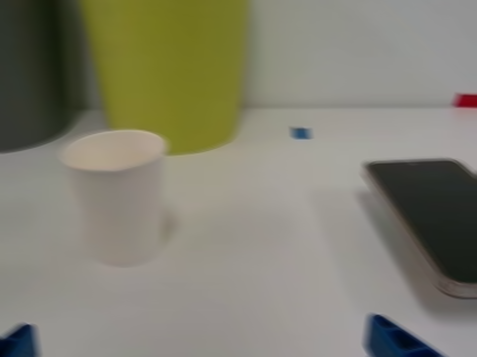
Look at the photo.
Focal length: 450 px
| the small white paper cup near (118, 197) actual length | 10 cm |
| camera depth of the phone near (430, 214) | 30 cm |
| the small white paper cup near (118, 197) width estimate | 6 cm |
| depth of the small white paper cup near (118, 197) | 29 cm |
